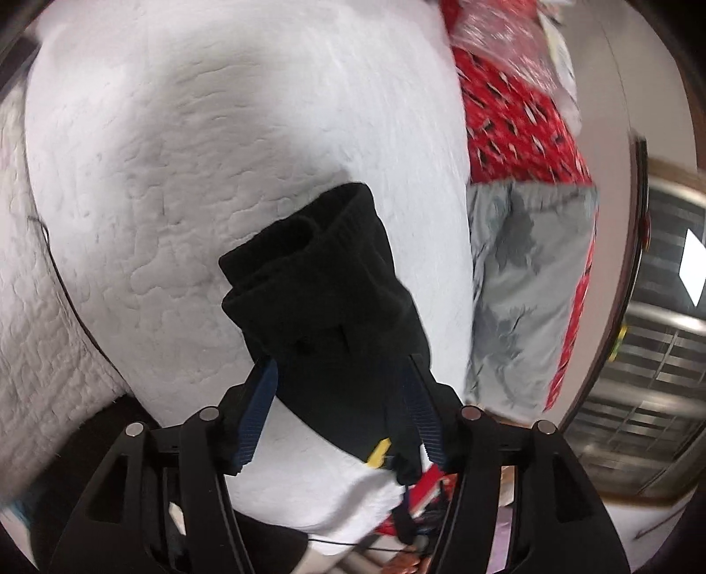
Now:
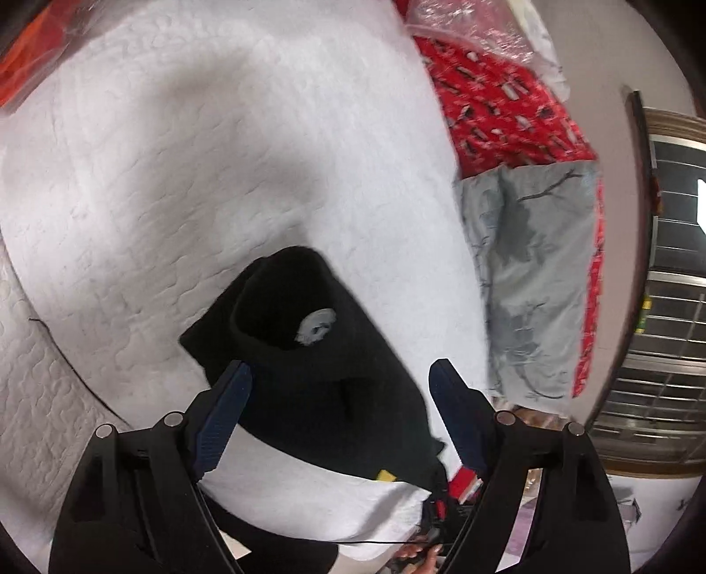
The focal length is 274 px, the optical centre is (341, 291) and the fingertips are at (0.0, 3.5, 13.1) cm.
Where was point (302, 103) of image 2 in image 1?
[355, 76]
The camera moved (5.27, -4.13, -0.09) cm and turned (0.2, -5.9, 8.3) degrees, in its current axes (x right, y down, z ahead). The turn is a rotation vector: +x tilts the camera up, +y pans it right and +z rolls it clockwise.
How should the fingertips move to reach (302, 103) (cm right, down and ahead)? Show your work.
Same point in image 1: (355, 76)
Lens distortion: too large to triangulate
Depth by eye ≈ 20.3 cm
Right of the camera ≈ -3.6 cm
Down from the camera ≈ -17.0 cm
Offset = (right, down, depth) - fingertips = (-3.6, -17.0, 20.3) - (0.0, 3.5, 13.1) = (-3.6, -20.5, 7.2) cm
Between the fingers? no
